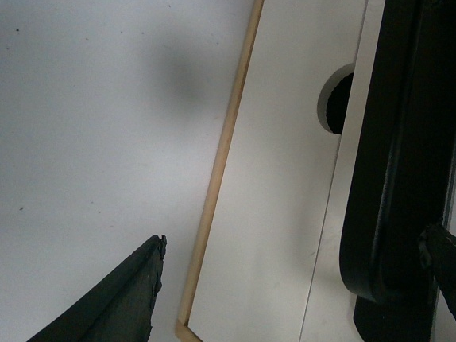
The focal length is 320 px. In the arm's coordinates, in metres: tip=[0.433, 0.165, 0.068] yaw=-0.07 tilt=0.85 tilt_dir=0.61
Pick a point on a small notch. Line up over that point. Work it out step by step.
Small notch: at (338, 103)
Spot straight below the gripper: (119, 191)
Offset right in the image ≈ 0.074 m
Offset up in the image ≈ 0.054 m
Image right, in the arm's axes = (cos(yaw), sin(yaw)) = (cos(-0.07), sin(-0.07)) = (0.998, -0.070)
Image up, in the arm's axes = (-sin(yaw), cos(yaw)) = (0.070, 0.998)
Move = offset right × image right + offset up × image up = 0.074 × (0.998, -0.070) + 0.054 × (0.070, 0.998) = (0.078, 0.049) m
New position = tip + move = (0.433, 0.165) + (0.078, 0.049) = (0.511, 0.214) m
Distance to move = √(0.078² + 0.049²) = 0.092 m
Lined up before the move (within 0.02 m)? 0.092 ≥ 0.02, so no
